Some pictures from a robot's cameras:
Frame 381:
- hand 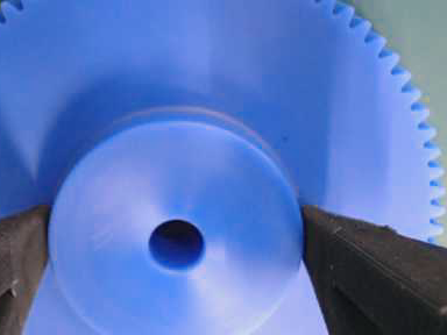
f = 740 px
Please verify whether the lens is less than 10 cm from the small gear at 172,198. no
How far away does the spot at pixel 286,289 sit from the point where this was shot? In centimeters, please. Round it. 18
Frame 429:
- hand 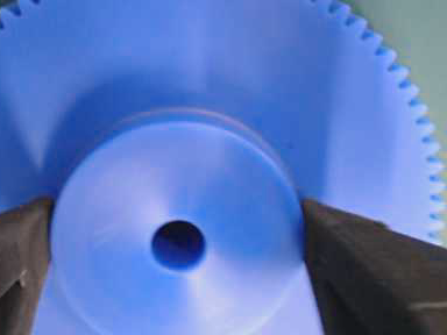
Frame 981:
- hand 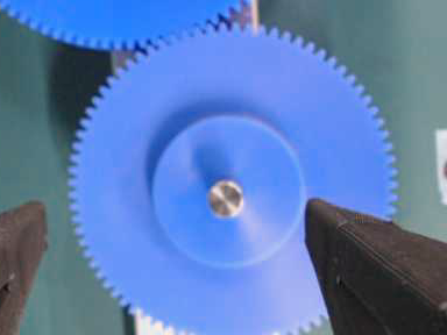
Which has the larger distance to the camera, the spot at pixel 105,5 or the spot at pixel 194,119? spot at pixel 105,5
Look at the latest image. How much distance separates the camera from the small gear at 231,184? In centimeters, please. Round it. 22
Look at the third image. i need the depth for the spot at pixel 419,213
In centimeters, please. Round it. 34
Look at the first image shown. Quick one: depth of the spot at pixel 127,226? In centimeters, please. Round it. 18
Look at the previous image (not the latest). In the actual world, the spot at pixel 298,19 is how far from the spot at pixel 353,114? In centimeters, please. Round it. 3
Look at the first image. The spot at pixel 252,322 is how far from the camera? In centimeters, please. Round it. 18
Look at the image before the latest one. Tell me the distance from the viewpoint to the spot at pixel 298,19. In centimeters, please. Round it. 18
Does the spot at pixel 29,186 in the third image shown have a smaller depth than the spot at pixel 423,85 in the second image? no
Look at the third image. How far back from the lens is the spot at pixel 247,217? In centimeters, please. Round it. 22
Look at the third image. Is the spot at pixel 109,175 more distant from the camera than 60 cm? no
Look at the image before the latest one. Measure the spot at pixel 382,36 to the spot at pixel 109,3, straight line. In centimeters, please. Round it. 7
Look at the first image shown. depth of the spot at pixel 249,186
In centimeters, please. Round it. 17
